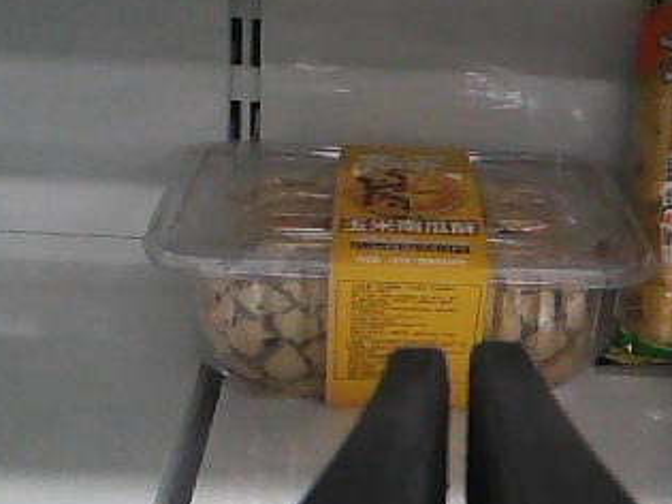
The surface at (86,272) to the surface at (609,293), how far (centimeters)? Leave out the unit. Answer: 31.7
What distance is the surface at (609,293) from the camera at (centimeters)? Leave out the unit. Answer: 51.3
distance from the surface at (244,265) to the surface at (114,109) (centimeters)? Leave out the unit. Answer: 17.6
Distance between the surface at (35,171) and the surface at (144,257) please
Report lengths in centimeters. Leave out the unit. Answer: 8.1
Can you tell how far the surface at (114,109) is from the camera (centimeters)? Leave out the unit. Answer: 61.9
